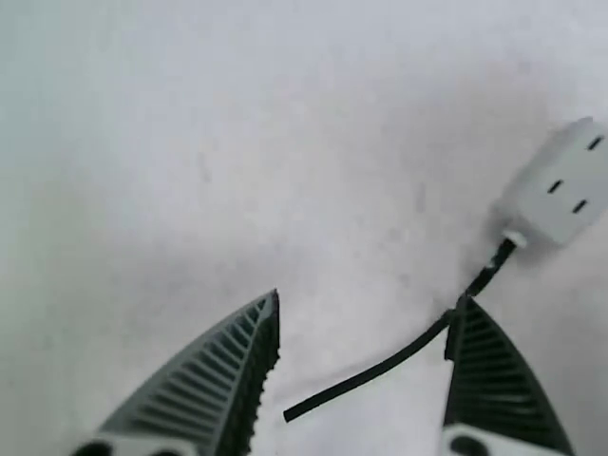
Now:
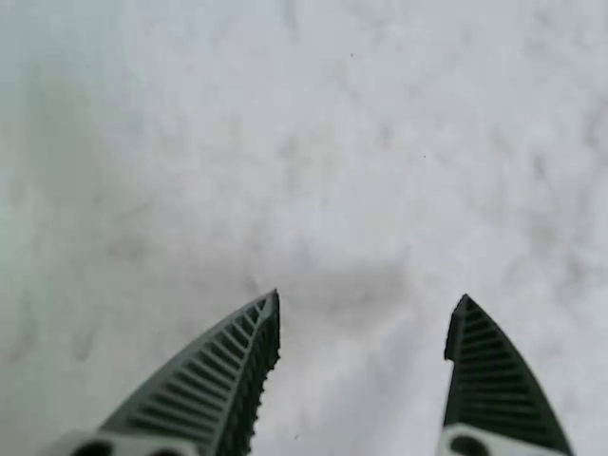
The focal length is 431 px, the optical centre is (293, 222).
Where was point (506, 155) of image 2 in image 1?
[365, 231]
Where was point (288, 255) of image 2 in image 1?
hidden
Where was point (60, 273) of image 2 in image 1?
[95, 372]
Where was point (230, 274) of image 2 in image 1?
hidden
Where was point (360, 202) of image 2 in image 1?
[280, 282]
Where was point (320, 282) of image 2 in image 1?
hidden
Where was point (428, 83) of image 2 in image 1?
[303, 196]
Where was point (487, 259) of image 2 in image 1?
[371, 301]
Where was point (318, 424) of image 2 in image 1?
[290, 436]
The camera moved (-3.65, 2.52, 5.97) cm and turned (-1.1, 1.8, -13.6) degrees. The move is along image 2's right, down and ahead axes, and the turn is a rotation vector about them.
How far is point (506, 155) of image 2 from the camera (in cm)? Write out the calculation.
Same point in image 1: (365, 231)
Lens distortion: small
Corrected for the turn = (365, 231) rotated by (1.1, -1.8, 13.6) degrees = (348, 238)
Parallax in x = 348 - 506 = -158 px
Pixels from centre = 348 - 293 = 55 px
Depth = (focal length * move right - pixels from centre * move ahead) / parallax = (431 * (-3.65) - 55 * 5.97) / (-158) = (-1573.15 - 328.35) / (-158) = -1901.5 / (-158) = 12.0 cm
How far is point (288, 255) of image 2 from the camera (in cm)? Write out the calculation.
Same point in image 1: hidden, so can't triangulate
Estimated depth: about 13.1 cm
